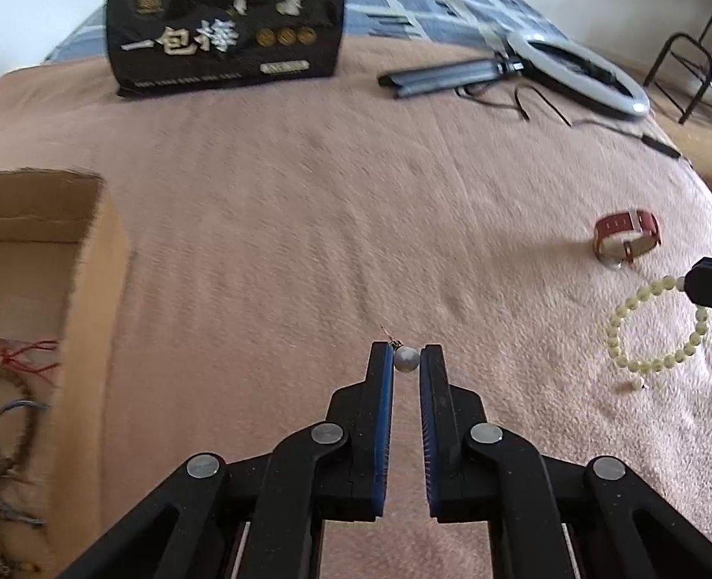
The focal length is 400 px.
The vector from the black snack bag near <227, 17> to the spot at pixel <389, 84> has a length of 17.8 cm.
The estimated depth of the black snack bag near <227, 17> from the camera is 29.2 cm.
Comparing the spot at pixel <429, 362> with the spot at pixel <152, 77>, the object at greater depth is the spot at pixel <152, 77>.
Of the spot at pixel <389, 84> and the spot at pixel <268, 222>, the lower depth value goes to the spot at pixel <268, 222>.
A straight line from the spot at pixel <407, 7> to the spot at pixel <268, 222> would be 56.6 cm long.
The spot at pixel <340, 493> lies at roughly 7.1 cm from the camera.
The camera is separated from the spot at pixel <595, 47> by 144.1 cm.
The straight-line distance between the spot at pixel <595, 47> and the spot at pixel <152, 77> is 203.2 cm.
